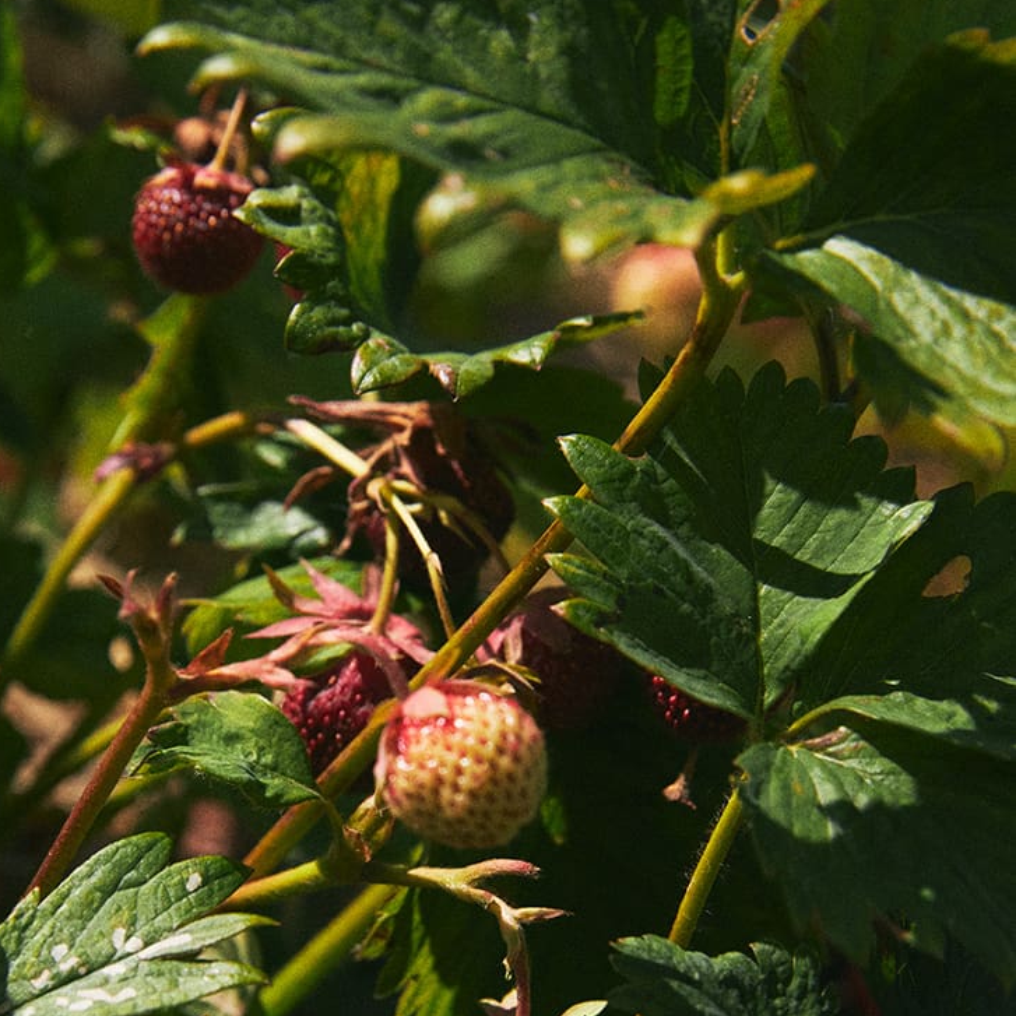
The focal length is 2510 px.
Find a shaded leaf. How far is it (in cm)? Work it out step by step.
Location: (362, 294)
Endpoints: (246, 206), (538, 369)
Apparent size = √((538 − 246)² + (369 − 206)²) = 334 px
Physical size ≈ 3.0 cm
Depth = focal length × physical size ÷ apparent size = 2510 × 3.0 ÷ 334 = 22.5 cm
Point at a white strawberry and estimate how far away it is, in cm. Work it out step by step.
Location: (461, 765)
Endpoints: (389, 721), (538, 809)
Apparent size = √((538 − 389)² + (809 − 721)²) = 173 px
Physical size ≈ 1.3 cm
Depth = focal length × physical size ÷ apparent size = 2510 × 1.3 ÷ 173 = 18.9 cm
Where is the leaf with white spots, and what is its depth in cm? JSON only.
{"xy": [97, 956], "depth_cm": 20.6}
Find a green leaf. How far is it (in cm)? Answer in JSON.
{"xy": [470, 35], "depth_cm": 19.8}
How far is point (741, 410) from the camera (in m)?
0.212
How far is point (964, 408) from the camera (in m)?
0.185
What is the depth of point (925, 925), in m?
0.189
